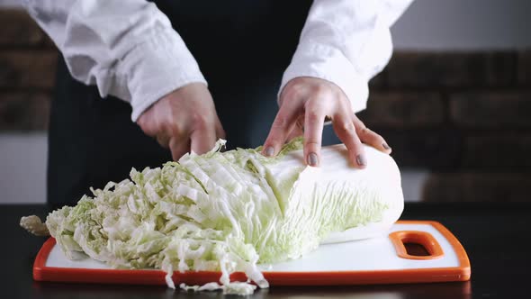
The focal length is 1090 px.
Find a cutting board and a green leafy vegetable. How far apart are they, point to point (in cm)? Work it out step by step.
Cutting board: at (314, 267), depth ≈ 94.1 cm
Green leafy vegetable: at (227, 212), depth ≈ 94.1 cm
Difference across the image ≈ 8.9 cm
Depth difference = 94.1 - 94.1 = 0.0 cm
Straight-line distance = √(difference across the image² + depth difference²) = √(8.9² + 0.0²) = 8.9 cm
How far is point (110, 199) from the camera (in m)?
0.997
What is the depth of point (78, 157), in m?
1.295
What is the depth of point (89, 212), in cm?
100.4
